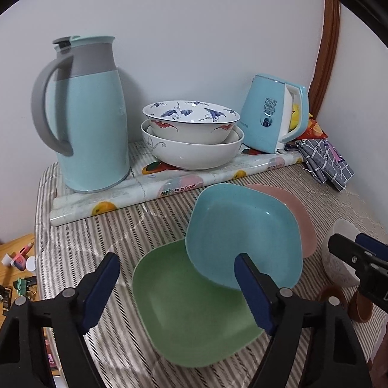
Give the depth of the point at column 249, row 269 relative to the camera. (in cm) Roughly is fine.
9 cm
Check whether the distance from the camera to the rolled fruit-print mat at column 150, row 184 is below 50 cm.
Yes
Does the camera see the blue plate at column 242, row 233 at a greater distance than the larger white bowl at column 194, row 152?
No
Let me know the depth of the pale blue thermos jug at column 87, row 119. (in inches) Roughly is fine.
8 in
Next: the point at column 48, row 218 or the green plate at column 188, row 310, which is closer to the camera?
The green plate at column 188, row 310
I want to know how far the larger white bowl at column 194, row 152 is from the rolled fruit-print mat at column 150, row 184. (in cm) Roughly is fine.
8 cm
